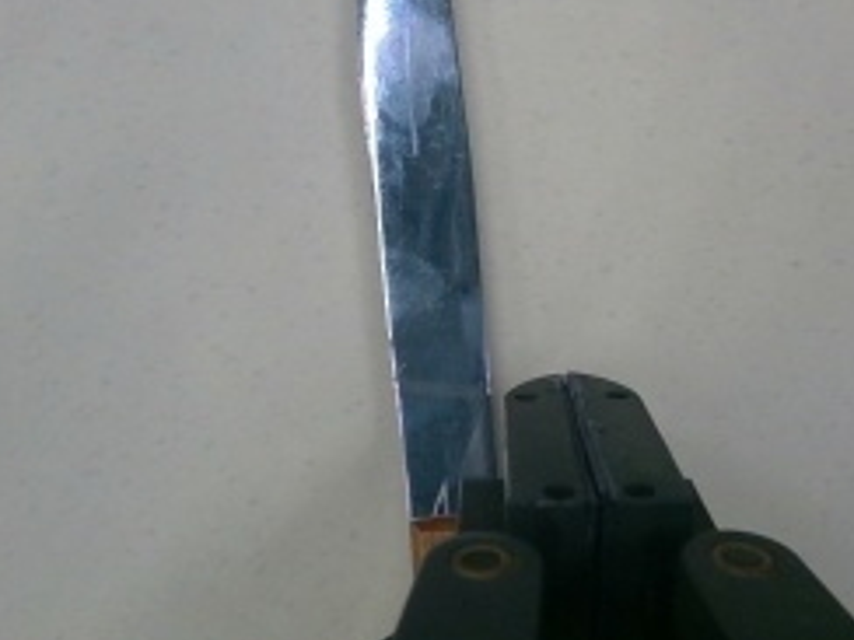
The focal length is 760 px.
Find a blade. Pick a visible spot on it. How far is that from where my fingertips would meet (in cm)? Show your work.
Where the fingertips would meet: pixel (568, 435), depth ≈ 11.4 cm
Blade: pixel (432, 316), depth ≈ 12.6 cm
Ahead = object depth − fingertip depth = 12.6 − 11.4 = 1.2 cm
Right of the fingertips ≈ -2.2 cm
Down from the fingertips ≈ -1.9 cm
Straight-line distance = √(ahead² + right² + down²) = √(1.2² + (-2.2)² + (-1.9)²) = 3.1 cm
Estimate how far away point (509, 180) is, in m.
0.13
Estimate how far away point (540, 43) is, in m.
0.13
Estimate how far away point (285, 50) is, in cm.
12.9
